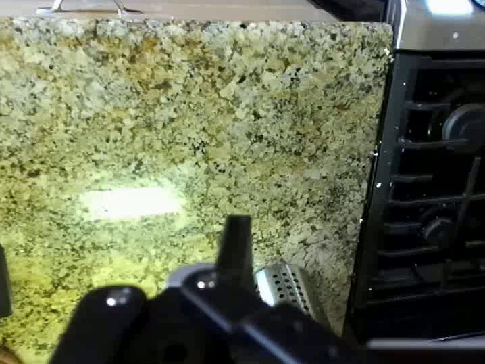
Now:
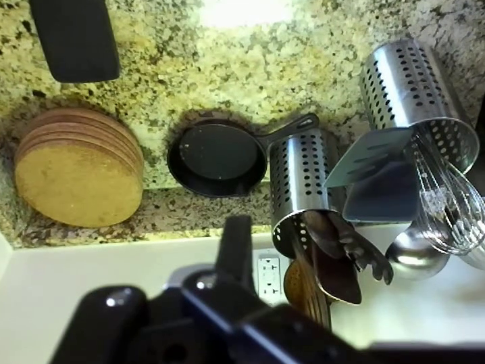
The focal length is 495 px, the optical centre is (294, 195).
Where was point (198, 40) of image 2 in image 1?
[94, 275]
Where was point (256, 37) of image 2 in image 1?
[149, 269]
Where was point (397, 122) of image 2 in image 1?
hidden
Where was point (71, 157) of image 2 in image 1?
out of view
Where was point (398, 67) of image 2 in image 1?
[275, 292]
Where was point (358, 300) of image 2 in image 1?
out of view
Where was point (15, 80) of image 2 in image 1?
out of view
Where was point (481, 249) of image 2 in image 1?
out of view
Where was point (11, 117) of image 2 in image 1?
out of view
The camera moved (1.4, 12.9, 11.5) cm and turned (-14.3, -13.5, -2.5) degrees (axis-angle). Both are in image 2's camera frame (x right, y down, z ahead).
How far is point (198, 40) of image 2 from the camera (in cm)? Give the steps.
Match in image 1: (94, 275)
Lens distortion: small
Without the rotation = (94, 275) rotated by (14.3, 13.5, 2.5) degrees = (221, 143)
Parallax in y = 143 - 40 = 103 px
Pixels from centre = 143 - 195 = -52 px
Depth = (focal length × move down - pixels from centre × move ahead) / parallax = (495 × 12.9 - (-52) × 11.5) / 103 = (6385.5 - (-598)) / 103 = 6983.5 / 103 = 67.8 cm
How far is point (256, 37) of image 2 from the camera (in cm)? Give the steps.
Match in image 1: (149, 269)
Lens distortion: small
Without the rotation = (149, 269) rotated by (14.3, 13.5, 2.5) degrees = (270, 140)
Parallax in y = 140 - 37 = 103 px
Pixels from centre = 140 - 195 = -55 px
Depth = (focal length × move down - pixels from centre × move ahead) / parallax = (495 × 12.9 - (-55) × 11.5) / 103 = (6385.5 - (-632.5)) / 103 = 7018 / 103 = 68.1 cm
